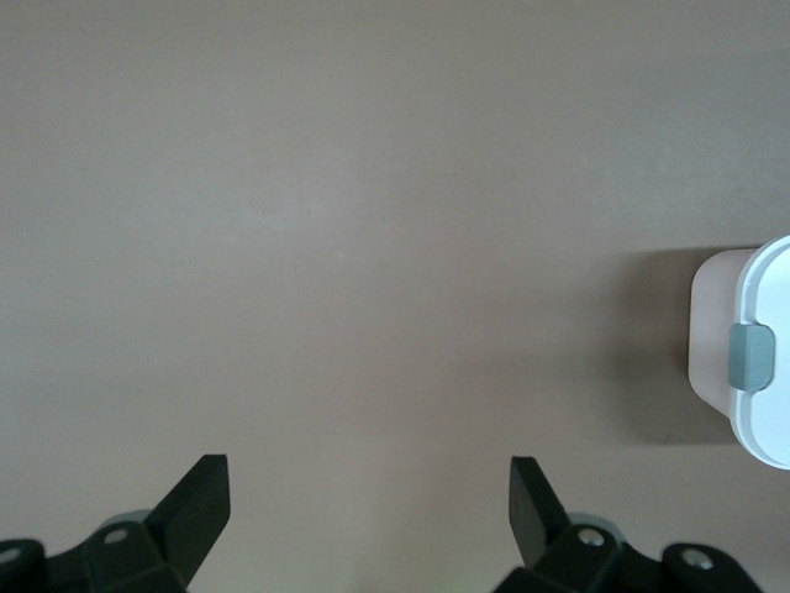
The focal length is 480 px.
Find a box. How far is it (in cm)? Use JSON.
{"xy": [754, 357], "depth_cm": 45.3}
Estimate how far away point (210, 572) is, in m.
0.679
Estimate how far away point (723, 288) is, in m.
0.507
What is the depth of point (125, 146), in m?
0.618
